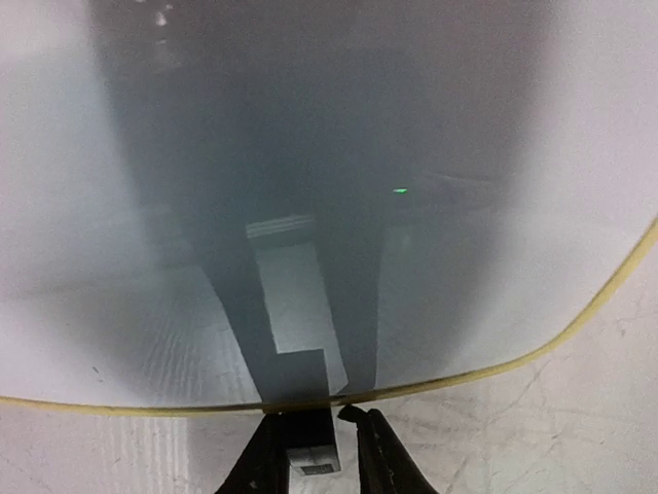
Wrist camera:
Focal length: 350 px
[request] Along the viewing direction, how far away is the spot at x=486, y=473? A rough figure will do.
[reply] 109 mm
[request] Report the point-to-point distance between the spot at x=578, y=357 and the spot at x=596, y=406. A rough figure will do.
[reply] 28 mm
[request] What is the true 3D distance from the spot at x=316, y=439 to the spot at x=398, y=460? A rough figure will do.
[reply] 29 mm
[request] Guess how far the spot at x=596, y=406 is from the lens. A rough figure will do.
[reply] 112 mm
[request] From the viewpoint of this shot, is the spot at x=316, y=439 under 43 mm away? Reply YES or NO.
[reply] NO
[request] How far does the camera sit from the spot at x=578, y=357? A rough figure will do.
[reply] 115 mm
